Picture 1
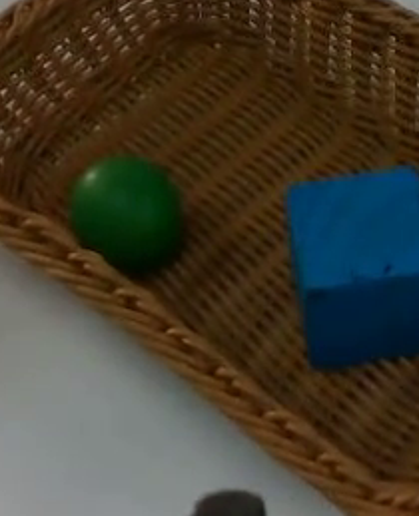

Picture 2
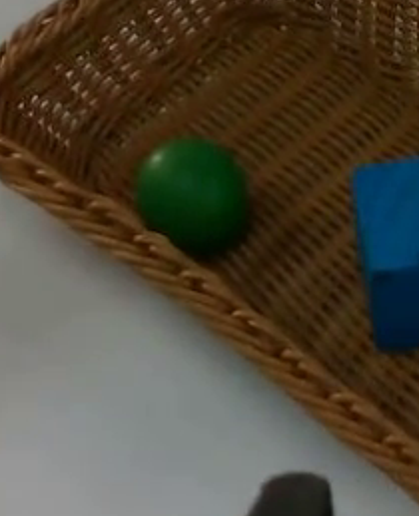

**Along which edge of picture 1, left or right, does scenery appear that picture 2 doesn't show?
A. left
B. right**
B

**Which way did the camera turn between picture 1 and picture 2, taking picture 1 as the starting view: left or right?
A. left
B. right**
A

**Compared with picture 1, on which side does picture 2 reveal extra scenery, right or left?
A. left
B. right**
A

